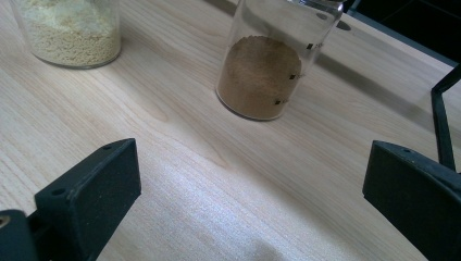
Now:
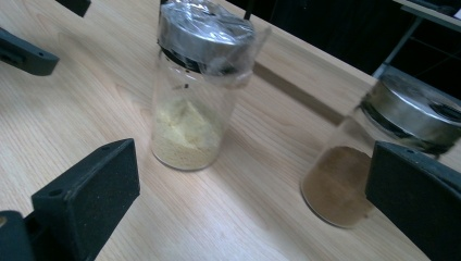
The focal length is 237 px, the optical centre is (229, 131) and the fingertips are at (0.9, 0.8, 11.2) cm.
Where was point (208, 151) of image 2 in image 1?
[92, 39]
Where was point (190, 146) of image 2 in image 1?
[63, 28]
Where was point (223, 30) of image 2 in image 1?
out of view
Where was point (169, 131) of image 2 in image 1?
[32, 10]
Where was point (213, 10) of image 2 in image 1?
out of view
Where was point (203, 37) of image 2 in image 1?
out of view
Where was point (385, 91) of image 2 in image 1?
out of view
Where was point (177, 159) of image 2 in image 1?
[55, 50]
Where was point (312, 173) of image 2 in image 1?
[223, 69]
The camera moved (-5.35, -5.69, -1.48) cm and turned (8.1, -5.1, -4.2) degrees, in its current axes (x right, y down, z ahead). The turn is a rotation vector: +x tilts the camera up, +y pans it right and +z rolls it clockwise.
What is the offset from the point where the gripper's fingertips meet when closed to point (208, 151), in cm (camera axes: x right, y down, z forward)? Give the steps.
Match in image 1: (92, 39)
Lens distortion: small
With the camera's turn undone = (92, 39) rotated by (-8.1, 5.1, 4.2) degrees = (129, 71)
Parallax in y = 71 - 151 = -80 px
Pixels from centre = 71 - 131 = -60 px
Depth = (focal length × move down - pixels from centre × move ahead) / parallax = (237 × (-5.69) - (-60) × (-1.48)) / (-80) = (-1348.53 - 88.8) / (-80) = -1437.33 / (-80) = 18.0 cm
Right of the camera = (x - centre x) × depth / focal length = (208 - 229) × 18.0 / 237 = -1.6 cm
Down from the camera = (y - centre y) × depth / focal length = (151 - 131) × 18.0 / 237 = 1.5 cm
From the fingertips = (right, down, depth) - fingertips = (-1.6, 1.5, 18.0) - (0.9, 0.8, 11.2) = (-2.5, 0.7, 6.8) cm
Between the fingers? no
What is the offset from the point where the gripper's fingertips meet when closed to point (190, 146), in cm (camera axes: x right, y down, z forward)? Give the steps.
Match in image 1: (63, 28)
Lens distortion: small
With the camera's turn undone = (63, 28) rotated by (-8.1, 5.1, 4.2) degrees = (106, 60)
Parallax in y = 60 - 146 = -86 px
Pixels from centre = 60 - 131 = -71 px
Depth = (focal length × move down - pixels from centre × move ahead) / parallax = (237 × (-5.69) - (-71) × (-1.48)) / (-86) = (-1348.53 - 105.08) / (-86) = -1453.61 / (-86) = 16.9 cm
Right of the camera = (x - centre x) × depth / focal length = (190 - 229) × 16.9 / 237 = -2.8 cm
Down from the camera = (y - centre y) × depth / focal length = (146 - 131) × 16.9 / 237 = 1.1 cm
From the fingertips = (right, down, depth) - fingertips = (-2.8, 1.1, 16.9) - (0.9, 0.8, 11.2) = (-3.7, 0.3, 5.7) cm
Between the fingers? no
